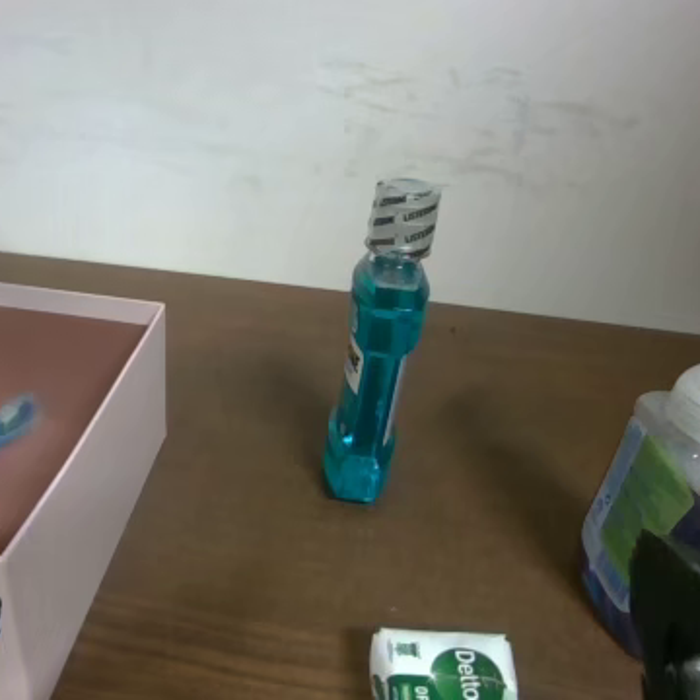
> In image coordinates, must the blue bottle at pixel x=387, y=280 move up or down to reach the soap bar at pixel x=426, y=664?
down
> Going sideways, which direction moves the gripper toward the blue bottle: right or left?
right
> Name the horizontal side of the gripper, as seen in the picture, where the soap bar is.
right
> Would the fingertips stop short of being level with the blue bottle if the gripper moved 30 centimetres the way it points? Write 1 for yes and 0 for no.
0
